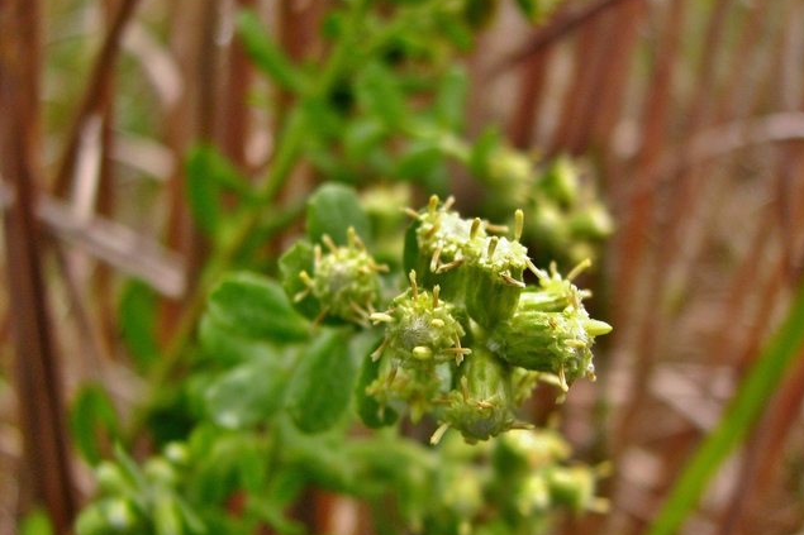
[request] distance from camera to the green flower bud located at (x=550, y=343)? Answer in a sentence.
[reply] The image puts the green flower bud located at (x=550, y=343) at a depth of 6.4 cm.
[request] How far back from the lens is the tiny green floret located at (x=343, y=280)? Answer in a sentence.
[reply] Looking through the camera, the tiny green floret located at (x=343, y=280) is about 6.8 cm away.
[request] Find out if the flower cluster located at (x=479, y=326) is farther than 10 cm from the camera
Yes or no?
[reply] No
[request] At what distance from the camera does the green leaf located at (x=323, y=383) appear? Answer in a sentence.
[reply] The z-distance from the camera to the green leaf located at (x=323, y=383) is 7.0 cm.
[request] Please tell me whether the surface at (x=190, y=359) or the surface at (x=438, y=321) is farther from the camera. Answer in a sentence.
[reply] When the surface at (x=190, y=359) and the surface at (x=438, y=321) are compared by camera distance, the farther is the surface at (x=190, y=359).
